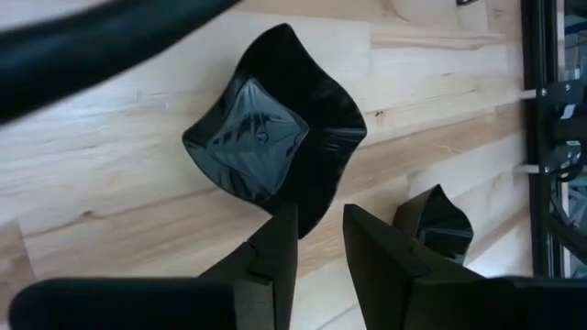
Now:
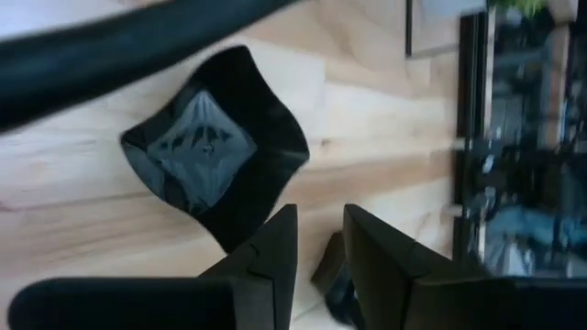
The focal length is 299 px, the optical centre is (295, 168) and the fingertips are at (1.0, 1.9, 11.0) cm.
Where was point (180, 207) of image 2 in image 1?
[244, 198]
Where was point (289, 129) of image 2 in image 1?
[341, 105]
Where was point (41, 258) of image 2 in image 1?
[131, 258]
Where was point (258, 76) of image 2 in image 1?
[303, 54]
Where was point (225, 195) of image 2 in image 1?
[285, 181]
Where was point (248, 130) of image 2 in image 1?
[298, 112]
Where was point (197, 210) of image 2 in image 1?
[260, 199]
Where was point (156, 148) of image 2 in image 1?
[214, 143]
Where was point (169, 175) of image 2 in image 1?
[230, 168]
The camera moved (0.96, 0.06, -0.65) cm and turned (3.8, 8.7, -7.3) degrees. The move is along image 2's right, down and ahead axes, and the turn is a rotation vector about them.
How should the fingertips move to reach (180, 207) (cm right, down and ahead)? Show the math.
Match in image 1: (244, 198)
Lens distortion: small, but the shift is too small to rely on once the turn is undone
Depth ≈ 17.2 cm
Right of the camera = (x - centre x) * depth / focal length = (180 - 295) * 17.2 / 299 = -6.6 cm
Down from the camera = (y - centre y) * depth / focal length = (207 - 168) * 17.2 / 299 = 2.2 cm
From the fingertips = (right, down, depth) - fingertips = (-6.6, 2.2, 17.2) - (1.0, 1.9, 11.0) = (-7.6, 0.3, 6.2) cm
Between the fingers? no
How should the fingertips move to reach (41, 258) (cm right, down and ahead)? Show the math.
Match in image 1: (131, 258)
Lens distortion: small
With the camera's turn undone = (131, 258) rotated by (-3.8, -8.7, 7.3) degrees = (48, 263)
Parallax in x = 48 - 41 = 7 px, too small to triangulate
Depth ≈ 13.5 cm
Right of the camera = (x - centre x) * depth / focal length = (41 - 295) * 13.5 / 299 = -11.5 cm
Down from the camera = (y - centre y) * depth / focal length = (258 - 168) * 13.5 / 299 = 4.1 cm
From the fingertips = (right, down, depth) - fingertips = (-11.5, 4.1, 13.5) - (1.0, 1.9, 11.0) = (-12.5, 2.2, 2.5) cm
Between the fingers? no
